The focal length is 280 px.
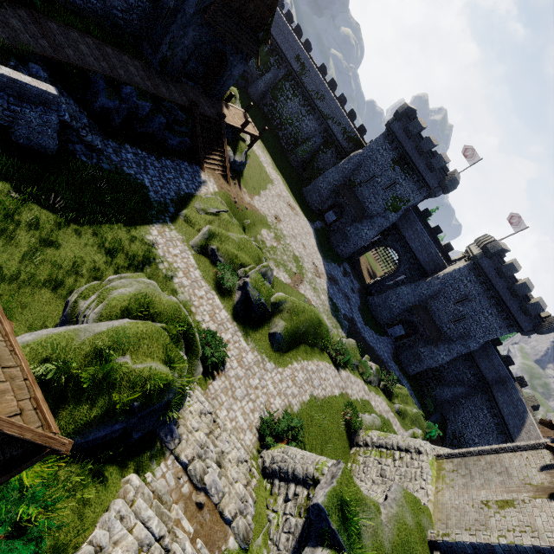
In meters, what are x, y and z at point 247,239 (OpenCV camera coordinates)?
(-2.18, -2.74, 20.19)

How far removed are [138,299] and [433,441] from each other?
3939cm

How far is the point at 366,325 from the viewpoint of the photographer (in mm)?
36406

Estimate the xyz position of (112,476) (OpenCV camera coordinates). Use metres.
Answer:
(-4.09, 4.95, 6.87)

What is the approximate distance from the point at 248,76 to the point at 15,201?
1902 inches

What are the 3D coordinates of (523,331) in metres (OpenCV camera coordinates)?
(28.89, 6.35, 32.50)

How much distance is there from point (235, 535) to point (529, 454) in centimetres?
1338

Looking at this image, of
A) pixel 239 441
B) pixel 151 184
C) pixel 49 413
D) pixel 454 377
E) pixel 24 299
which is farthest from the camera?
pixel 454 377

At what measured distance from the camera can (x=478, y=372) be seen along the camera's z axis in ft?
122

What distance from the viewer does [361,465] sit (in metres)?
16.1

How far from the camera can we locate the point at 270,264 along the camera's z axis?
26.1 m

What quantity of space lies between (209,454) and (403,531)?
26.4ft

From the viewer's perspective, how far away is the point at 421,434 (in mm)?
18953

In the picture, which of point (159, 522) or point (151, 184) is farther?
point (151, 184)

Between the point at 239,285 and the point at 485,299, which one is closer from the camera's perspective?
the point at 239,285

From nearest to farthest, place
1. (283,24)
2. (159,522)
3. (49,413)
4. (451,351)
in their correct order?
(49,413)
(159,522)
(451,351)
(283,24)

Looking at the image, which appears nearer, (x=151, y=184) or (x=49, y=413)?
(x=49, y=413)

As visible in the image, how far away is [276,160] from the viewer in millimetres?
40219

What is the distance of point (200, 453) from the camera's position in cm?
914

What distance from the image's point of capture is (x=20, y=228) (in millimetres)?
10711

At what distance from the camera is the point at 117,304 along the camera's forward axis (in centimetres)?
916

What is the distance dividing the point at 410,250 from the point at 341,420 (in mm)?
30500

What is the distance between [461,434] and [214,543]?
3924cm
